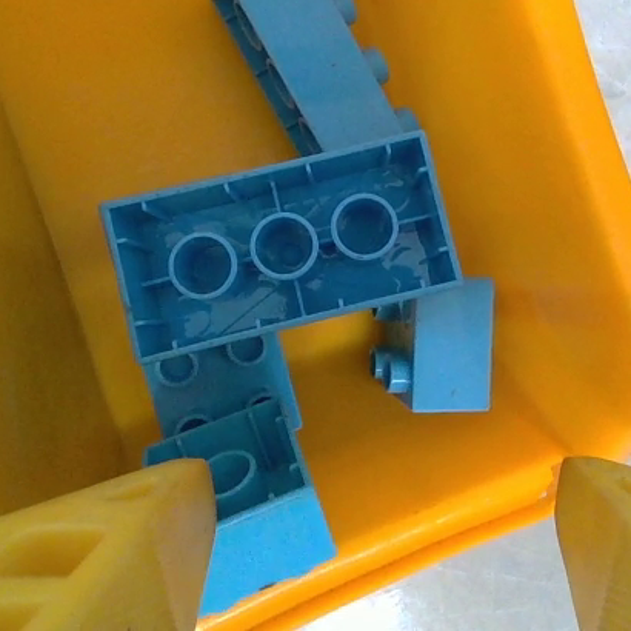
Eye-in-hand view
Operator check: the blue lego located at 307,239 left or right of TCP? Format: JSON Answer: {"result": "left"}
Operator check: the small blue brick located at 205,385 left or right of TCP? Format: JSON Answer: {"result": "left"}
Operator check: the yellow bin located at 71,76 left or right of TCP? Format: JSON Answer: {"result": "left"}
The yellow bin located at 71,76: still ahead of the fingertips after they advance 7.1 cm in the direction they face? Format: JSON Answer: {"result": true}
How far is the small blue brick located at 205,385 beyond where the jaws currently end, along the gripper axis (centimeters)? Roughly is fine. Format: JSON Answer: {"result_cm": 4}
